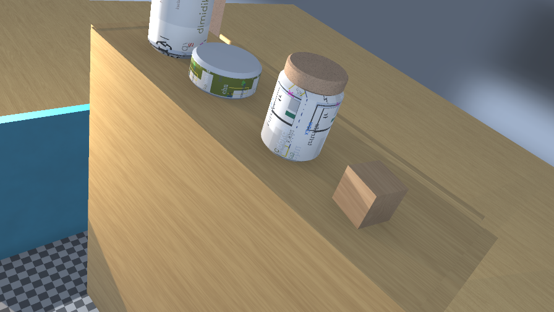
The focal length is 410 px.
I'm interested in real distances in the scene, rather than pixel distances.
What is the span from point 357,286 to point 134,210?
0.373 meters

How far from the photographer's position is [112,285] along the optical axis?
29.12 inches

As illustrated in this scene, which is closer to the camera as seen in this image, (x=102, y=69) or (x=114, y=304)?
(x=102, y=69)

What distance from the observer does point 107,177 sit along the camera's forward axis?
2.040 ft

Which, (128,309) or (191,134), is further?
(128,309)

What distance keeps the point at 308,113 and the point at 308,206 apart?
0.085 metres

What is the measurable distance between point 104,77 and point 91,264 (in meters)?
0.424

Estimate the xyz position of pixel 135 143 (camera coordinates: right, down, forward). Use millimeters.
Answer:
(-183, -16, 527)

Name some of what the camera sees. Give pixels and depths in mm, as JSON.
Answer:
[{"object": "can", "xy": [224, 70], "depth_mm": 455}, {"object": "cube", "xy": [369, 193], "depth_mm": 346}, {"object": "jar", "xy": [303, 106], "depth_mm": 373}]

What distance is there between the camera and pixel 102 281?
770 millimetres

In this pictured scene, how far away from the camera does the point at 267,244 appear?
0.397 m

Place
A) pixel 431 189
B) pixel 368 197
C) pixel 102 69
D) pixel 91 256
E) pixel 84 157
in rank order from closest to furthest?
pixel 368 197, pixel 431 189, pixel 102 69, pixel 91 256, pixel 84 157

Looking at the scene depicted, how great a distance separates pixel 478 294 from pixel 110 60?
251.9cm

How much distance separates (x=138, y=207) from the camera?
1.881ft

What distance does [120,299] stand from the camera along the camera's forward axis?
0.729 meters

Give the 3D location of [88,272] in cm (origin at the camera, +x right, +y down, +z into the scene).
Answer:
(-38.0, 23.4, 81.9)

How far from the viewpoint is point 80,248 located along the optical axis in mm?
941

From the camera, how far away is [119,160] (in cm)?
57.4
